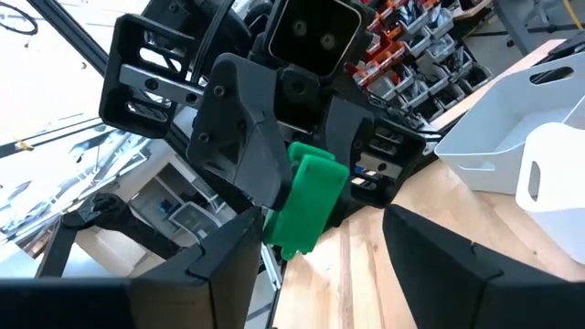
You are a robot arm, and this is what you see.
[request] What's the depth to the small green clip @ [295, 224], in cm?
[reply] 10.1 cm
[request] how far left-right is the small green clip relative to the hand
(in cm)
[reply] Left 1.0 cm
